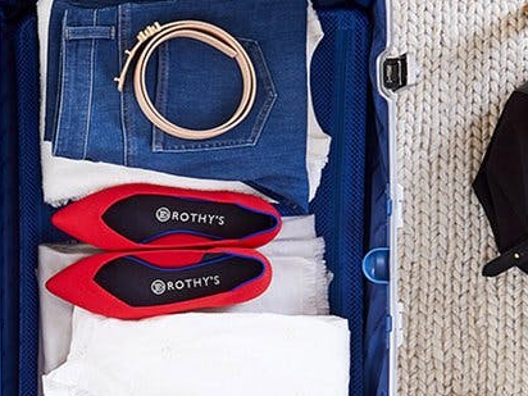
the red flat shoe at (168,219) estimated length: 0.25 meters.
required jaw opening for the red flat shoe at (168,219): 0.06 meters.
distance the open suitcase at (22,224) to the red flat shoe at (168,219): 0.20 meters.
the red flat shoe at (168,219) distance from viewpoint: 1.63 meters.
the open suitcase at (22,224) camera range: 1.73 meters.
